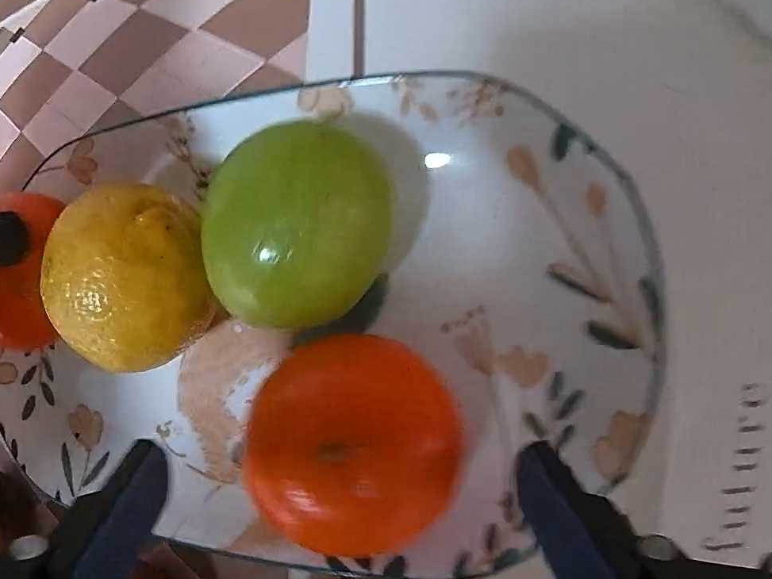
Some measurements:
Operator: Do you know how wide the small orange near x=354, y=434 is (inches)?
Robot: 2.2 in.
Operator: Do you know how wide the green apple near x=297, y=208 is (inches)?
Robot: 2.0 in.
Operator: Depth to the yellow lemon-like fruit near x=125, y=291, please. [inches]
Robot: 5.1 in.
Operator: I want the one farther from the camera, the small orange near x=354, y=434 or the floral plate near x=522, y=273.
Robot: The floral plate.
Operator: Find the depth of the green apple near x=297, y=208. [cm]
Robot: 11.8 cm.
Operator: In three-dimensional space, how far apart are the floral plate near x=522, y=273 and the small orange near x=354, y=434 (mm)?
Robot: 76 mm.
